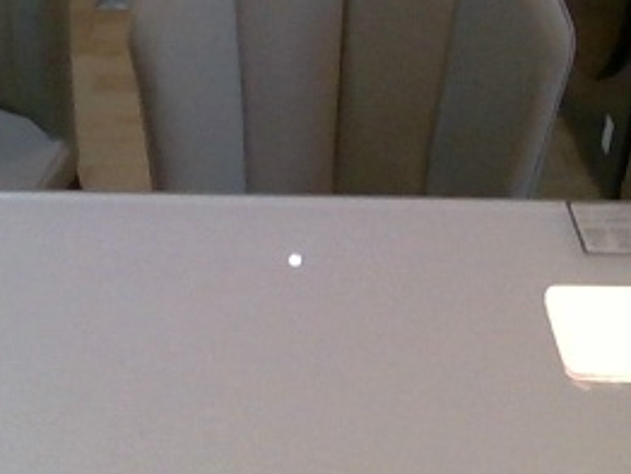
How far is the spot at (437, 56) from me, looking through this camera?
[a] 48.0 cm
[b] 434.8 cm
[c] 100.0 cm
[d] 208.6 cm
c
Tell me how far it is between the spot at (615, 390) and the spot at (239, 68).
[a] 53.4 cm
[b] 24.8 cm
a
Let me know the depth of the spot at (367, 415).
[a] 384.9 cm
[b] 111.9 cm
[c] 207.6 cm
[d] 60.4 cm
d
